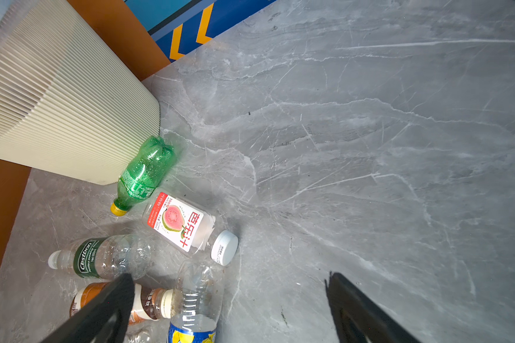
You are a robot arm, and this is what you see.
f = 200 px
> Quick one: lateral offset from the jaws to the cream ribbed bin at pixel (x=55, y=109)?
It's 0.231 m left.
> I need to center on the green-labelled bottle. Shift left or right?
Left for the green-labelled bottle.
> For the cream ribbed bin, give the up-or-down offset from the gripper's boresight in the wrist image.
Around 0.037 m up, I think.
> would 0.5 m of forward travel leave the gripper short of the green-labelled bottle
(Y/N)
N
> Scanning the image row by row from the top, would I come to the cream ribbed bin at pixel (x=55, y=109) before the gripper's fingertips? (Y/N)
Y.
